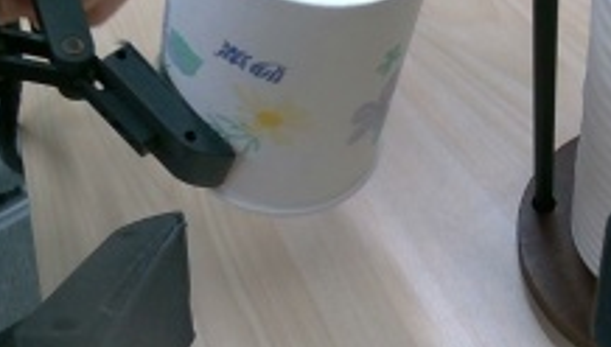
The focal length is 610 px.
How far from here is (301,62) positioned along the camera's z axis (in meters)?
0.127

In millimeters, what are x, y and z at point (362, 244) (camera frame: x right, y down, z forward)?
(23, 29, 243)

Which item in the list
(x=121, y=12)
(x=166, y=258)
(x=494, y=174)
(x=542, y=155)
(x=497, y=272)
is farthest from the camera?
(x=121, y=12)

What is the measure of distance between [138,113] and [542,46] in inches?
4.26

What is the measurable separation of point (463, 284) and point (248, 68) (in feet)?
0.423

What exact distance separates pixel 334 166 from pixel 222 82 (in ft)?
0.126

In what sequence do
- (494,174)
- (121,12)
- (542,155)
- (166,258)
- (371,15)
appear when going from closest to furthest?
(166,258), (371,15), (542,155), (494,174), (121,12)

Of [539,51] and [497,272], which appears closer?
[539,51]

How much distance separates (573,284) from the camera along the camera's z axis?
0.194 m

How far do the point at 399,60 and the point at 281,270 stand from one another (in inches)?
5.11

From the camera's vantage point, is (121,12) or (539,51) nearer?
(539,51)

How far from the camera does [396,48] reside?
13.4cm

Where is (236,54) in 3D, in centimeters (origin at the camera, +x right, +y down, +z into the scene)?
(-1.4, -2.5, 12.9)

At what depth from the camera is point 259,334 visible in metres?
0.231

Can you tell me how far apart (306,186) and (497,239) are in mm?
98

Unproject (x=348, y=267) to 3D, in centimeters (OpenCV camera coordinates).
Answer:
(1.7, 3.7, 23.8)

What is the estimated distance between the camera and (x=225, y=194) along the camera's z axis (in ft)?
0.564

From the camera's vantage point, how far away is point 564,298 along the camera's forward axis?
19.3 centimetres

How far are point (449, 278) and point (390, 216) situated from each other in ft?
0.125

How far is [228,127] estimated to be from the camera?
150mm

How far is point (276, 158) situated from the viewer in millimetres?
153

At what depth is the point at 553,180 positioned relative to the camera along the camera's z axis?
22.2cm

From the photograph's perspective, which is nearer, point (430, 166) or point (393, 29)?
point (393, 29)
